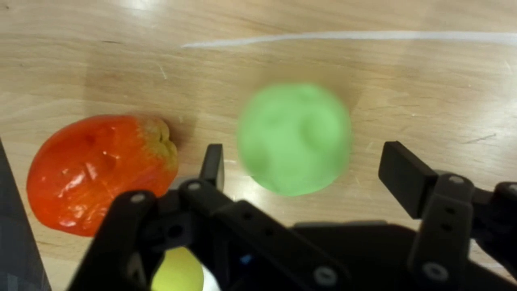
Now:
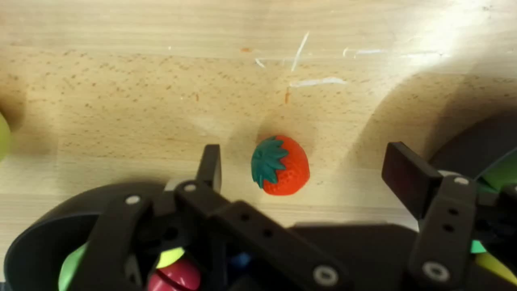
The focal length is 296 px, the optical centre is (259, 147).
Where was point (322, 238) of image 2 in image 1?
on the gripper
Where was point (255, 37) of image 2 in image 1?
hidden
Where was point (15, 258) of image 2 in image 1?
out of view
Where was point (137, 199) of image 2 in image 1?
on the gripper
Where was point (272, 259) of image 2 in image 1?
on the gripper
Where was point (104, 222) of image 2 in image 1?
on the gripper
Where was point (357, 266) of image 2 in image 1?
on the gripper
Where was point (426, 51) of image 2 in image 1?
out of view
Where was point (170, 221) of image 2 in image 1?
on the gripper
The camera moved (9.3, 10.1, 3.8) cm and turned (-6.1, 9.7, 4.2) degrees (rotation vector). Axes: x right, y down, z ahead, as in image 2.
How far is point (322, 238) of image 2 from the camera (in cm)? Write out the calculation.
Same point in image 1: it moves with the camera, so can't triangulate
Depth ≈ 8.8 cm
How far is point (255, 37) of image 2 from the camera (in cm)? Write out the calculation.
Same point in image 1: hidden, so can't triangulate
Depth ≈ 19.9 cm
